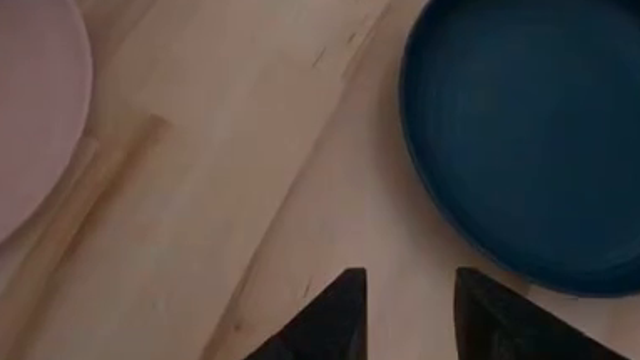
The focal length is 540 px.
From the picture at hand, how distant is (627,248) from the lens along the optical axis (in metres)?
0.278

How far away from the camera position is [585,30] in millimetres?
318

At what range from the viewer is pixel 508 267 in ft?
0.824

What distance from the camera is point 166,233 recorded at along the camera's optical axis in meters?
0.268

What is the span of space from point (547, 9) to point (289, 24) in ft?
0.505

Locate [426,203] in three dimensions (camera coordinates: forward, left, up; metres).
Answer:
(0.287, -0.058, -0.013)

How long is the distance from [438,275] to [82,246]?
0.174m

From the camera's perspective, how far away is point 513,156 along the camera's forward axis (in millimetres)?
290

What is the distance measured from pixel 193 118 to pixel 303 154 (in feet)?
0.195

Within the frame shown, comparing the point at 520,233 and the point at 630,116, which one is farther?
the point at 630,116

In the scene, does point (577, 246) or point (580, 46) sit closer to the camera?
point (577, 246)

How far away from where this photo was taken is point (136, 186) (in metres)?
0.274

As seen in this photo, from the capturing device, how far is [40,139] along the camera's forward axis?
10.81 inches

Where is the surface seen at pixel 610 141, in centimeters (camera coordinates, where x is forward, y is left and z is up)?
(29.9, -16.8, 2.2)

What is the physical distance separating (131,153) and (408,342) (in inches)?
6.57

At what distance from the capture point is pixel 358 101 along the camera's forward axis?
0.986 feet

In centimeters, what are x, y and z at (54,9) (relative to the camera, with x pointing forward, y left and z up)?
(28.2, 13.1, 8.4)

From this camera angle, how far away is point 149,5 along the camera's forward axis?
304 mm

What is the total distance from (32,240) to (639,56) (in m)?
0.348

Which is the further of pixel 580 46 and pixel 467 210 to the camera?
pixel 580 46

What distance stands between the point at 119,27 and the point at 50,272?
130 mm
